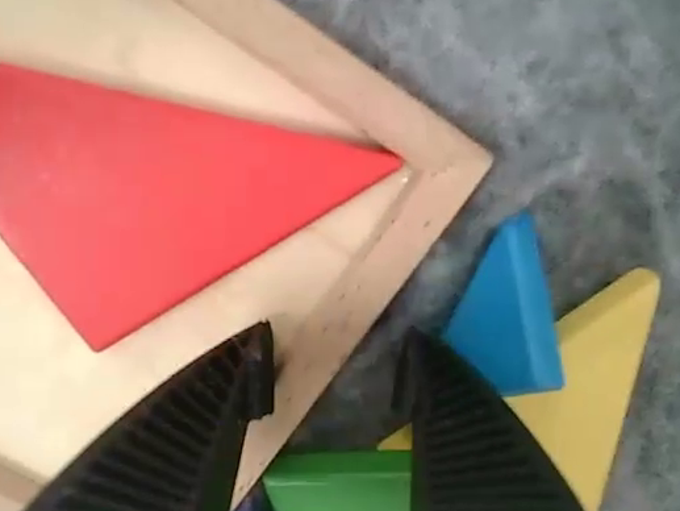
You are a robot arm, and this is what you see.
The spot at (634, 162) is at a depth of 12.1 cm.
The spot at (125, 390) is at a depth of 12.6 cm.
The spot at (464, 382) is at a depth of 10.7 cm.
The spot at (664, 373) is at a depth of 13.5 cm.
The spot at (253, 268) is at a depth of 11.9 cm.
